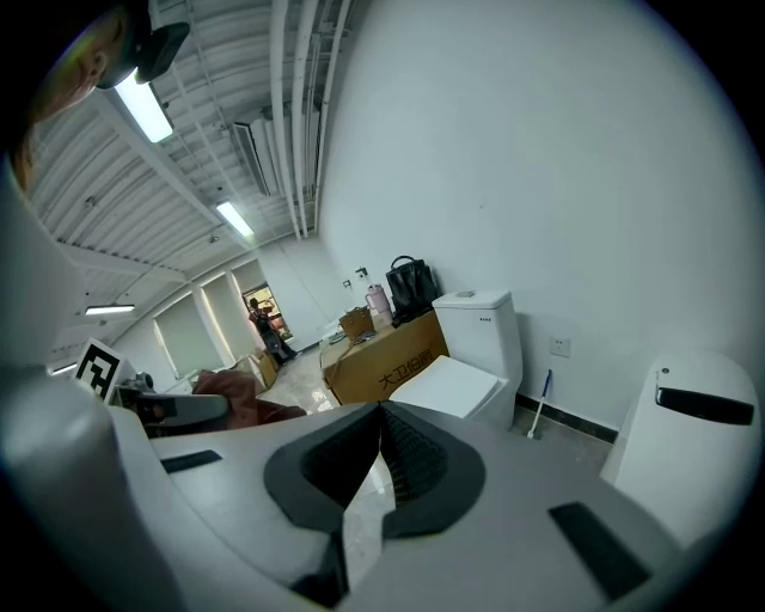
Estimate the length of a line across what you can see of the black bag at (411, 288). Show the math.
Actual size ≈ 26.7 cm
Edges: (391, 292), (436, 285)
Apparent size = √((436 - 391)² + (292 - 285)²) = 46 px
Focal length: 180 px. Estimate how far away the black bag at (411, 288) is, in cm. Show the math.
Depth = focal length · actual size / apparent size = 180 · 26.7 / 46 = 104.5 cm
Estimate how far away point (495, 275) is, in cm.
71.1
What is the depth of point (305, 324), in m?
3.88
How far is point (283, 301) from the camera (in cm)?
373.6
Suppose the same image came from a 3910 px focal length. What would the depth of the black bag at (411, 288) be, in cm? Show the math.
Depth = focal length · actual size / apparent size = 3910 · 26.7 / 46 = 2269.5 cm
